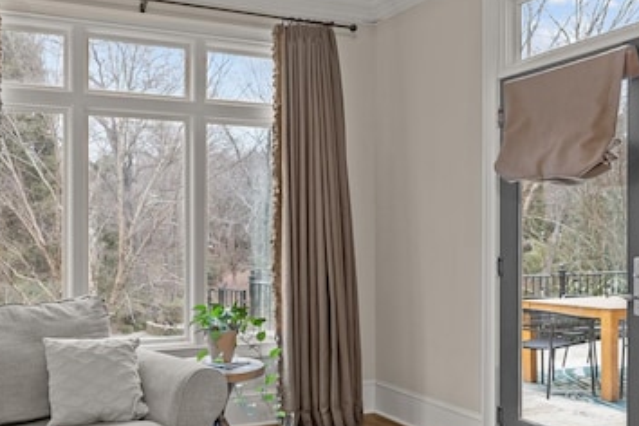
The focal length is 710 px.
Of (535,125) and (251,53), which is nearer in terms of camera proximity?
(535,125)

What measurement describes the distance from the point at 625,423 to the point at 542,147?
4.21 ft

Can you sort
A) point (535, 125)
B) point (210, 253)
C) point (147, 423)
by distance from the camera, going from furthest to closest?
point (210, 253) → point (535, 125) → point (147, 423)

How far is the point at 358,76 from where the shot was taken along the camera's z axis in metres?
4.78

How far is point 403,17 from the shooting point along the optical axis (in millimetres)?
4617

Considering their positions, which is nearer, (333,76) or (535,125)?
(535,125)

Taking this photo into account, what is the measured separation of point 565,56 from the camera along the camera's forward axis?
3.51 meters

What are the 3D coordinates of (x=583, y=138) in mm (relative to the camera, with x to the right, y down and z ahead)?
(1138, -319, 3283)

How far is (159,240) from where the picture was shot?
4.14m

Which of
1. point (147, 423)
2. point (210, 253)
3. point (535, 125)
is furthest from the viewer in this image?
point (210, 253)

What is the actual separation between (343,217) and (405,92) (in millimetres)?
865

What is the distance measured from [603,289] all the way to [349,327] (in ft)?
5.30

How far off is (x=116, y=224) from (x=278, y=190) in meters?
1.01

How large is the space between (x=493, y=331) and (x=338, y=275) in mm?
993

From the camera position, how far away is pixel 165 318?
13.5ft

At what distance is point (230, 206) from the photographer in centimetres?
439

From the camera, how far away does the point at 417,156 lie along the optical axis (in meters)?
4.45

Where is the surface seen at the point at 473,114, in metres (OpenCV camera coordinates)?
(0.83, -0.53, 4.04)

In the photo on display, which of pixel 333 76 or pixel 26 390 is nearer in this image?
pixel 26 390

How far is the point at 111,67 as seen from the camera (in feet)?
13.3

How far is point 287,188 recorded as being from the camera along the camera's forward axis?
4.32 metres

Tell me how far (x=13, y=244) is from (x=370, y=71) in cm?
255

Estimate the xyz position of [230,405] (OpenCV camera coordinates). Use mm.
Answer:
(-546, 1175, 4232)
